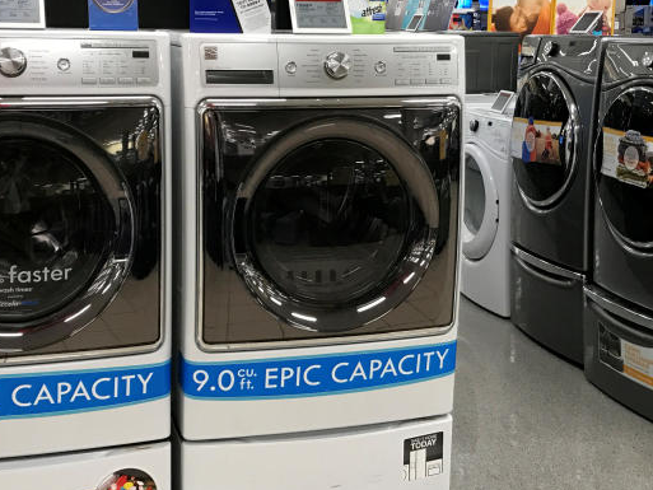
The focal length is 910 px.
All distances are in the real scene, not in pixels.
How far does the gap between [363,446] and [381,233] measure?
538 mm

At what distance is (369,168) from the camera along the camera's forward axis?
2201 millimetres

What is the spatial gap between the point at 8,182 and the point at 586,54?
8.09ft

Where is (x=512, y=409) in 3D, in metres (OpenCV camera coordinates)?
(0.68, 0.60, 3.39)

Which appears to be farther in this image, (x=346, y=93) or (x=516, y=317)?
(x=516, y=317)

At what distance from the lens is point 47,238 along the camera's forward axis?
2.02 metres

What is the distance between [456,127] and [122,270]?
875mm

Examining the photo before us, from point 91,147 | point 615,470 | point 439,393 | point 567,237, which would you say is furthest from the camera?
point 567,237

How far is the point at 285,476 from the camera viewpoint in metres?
2.27

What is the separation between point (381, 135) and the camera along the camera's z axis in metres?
2.17

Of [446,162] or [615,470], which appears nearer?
[446,162]

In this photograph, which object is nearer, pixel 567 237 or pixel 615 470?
pixel 615 470

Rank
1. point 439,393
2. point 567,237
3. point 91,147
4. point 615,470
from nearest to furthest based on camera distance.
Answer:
point 91,147 → point 439,393 → point 615,470 → point 567,237

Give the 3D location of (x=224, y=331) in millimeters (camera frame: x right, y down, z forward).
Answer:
(-239, 201, 2135)

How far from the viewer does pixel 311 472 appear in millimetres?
2288

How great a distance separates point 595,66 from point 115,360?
2.32 m

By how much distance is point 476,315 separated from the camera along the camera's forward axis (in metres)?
4.51

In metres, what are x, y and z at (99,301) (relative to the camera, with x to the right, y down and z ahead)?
(-0.51, 0.13, 2.06)

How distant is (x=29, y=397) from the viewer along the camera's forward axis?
2.06m

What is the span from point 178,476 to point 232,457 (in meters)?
0.16

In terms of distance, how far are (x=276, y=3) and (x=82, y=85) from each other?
1252 mm

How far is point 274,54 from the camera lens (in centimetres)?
207

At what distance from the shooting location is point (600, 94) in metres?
3.50
